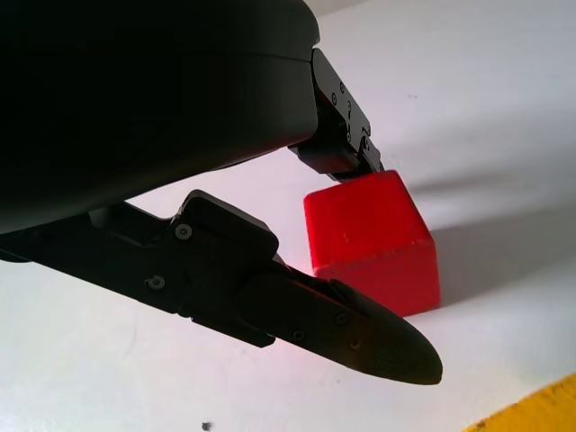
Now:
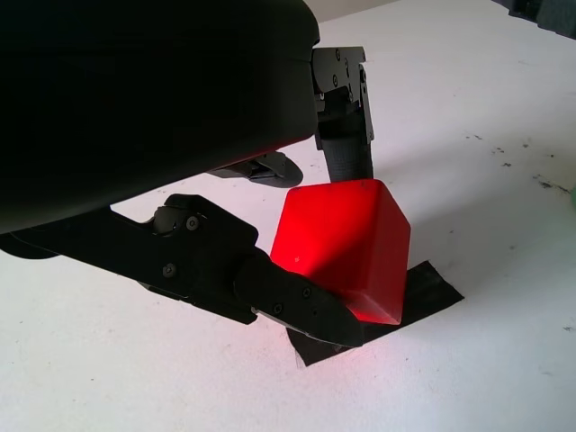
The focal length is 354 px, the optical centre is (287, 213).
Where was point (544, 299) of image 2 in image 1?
out of view
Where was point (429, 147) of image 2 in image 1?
out of view
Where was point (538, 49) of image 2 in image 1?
out of view
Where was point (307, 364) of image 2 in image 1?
out of view
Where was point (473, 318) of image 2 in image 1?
out of view
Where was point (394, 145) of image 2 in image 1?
out of view
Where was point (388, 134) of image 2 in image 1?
out of view
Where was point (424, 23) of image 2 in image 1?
out of view
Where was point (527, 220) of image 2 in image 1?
out of view
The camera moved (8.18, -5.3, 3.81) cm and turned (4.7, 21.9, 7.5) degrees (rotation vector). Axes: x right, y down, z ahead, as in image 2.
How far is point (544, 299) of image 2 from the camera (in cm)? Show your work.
Same point in image 1: out of view, so can't triangulate
Depth ≈ 16.1 cm
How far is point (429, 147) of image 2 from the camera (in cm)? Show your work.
Same point in image 1: out of view, so can't triangulate
Depth ≈ 26.1 cm
